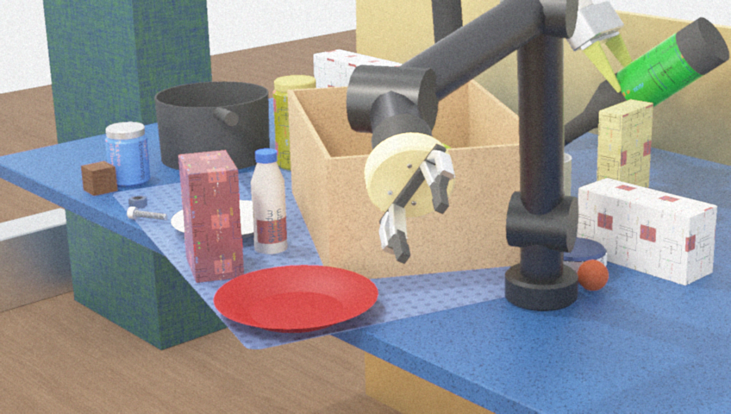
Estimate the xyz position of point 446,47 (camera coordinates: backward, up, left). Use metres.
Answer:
(-1.307, 0.168, -0.086)

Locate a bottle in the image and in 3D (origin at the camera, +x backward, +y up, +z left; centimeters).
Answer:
[268, 204], at (-173.3, 0.3, 13.5)

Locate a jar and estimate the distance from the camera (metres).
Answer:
[128,153], 2.049 metres

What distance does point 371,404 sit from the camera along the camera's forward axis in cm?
301.2

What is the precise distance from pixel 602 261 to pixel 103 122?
76.64 inches

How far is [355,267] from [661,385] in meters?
0.46

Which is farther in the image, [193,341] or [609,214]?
[193,341]

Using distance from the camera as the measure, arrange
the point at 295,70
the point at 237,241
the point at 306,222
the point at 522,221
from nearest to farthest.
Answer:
1. the point at 522,221
2. the point at 237,241
3. the point at 306,222
4. the point at 295,70

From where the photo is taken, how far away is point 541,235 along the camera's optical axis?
152.0 centimetres

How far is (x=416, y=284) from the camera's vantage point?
1.64 meters

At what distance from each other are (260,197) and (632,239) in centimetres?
51.0

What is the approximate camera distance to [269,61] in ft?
22.40

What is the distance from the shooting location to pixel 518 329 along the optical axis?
1.50m

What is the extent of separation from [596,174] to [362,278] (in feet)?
2.08

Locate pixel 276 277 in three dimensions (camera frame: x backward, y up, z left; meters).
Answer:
(-1.628, -0.092, 0.117)

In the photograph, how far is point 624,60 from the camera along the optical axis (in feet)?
6.40

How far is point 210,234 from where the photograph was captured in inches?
64.67

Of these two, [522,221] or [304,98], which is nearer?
[522,221]

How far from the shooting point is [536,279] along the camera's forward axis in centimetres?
154.8
